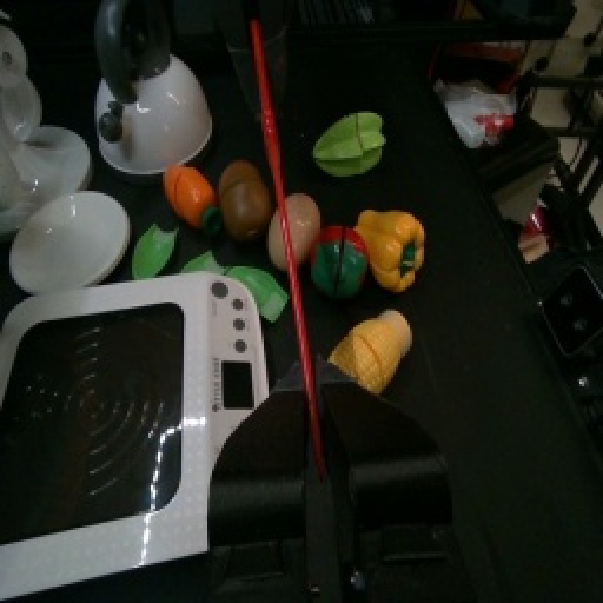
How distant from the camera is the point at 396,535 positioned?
0.070 meters

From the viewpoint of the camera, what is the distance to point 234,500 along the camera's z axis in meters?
0.071

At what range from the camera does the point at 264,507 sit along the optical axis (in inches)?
2.77

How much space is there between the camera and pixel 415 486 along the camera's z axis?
0.231ft

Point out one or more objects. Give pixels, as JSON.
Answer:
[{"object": "white kettle", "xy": [147, 95]}, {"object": "white scale", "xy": [118, 425]}]
